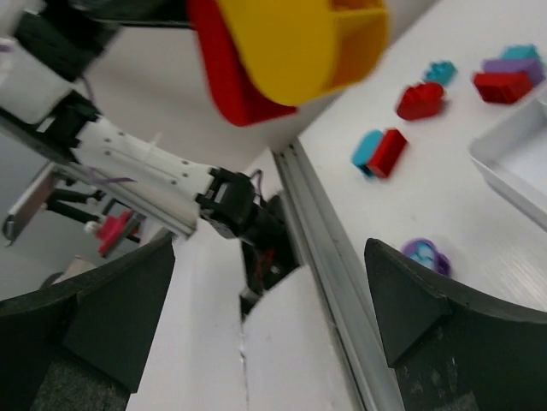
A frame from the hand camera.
Q1. Where does the purple brick at (531, 66) sit laterally compared with the fingertips? Answer in a sentence.
A1. It comes to 27.2 cm right.

Q2. i need the depth for the purple brick at (531, 66)
Answer in a sentence.
A2. It's 35.5 cm away.

